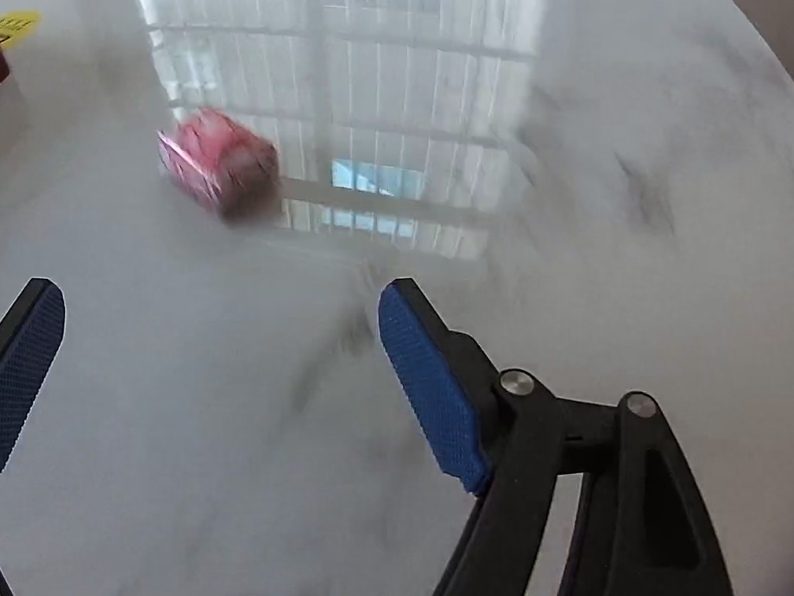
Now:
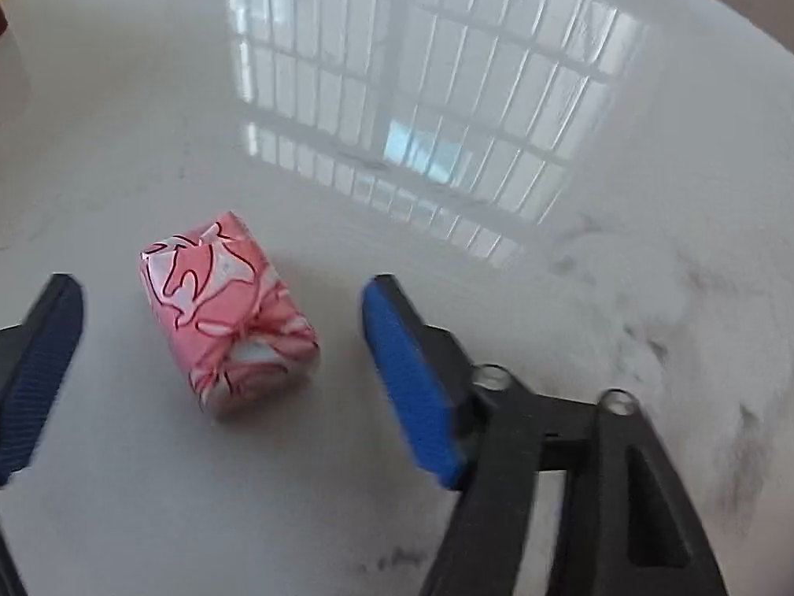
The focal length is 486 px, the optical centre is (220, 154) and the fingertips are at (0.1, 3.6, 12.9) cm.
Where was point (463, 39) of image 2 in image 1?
[380, 56]
